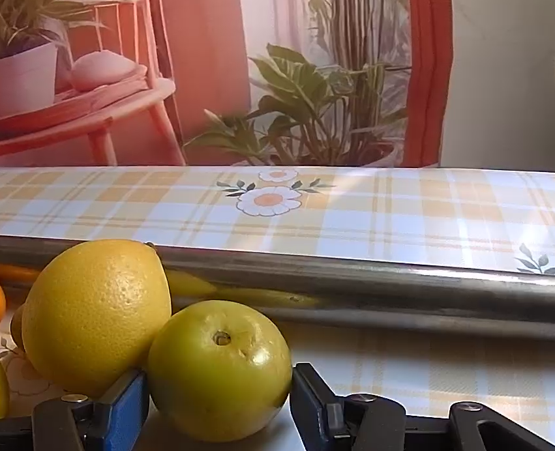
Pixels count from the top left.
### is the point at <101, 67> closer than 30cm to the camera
No

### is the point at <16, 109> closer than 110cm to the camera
Yes

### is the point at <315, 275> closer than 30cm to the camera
Yes

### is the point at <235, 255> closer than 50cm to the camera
Yes

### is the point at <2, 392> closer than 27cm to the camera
Yes

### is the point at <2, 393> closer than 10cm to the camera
No

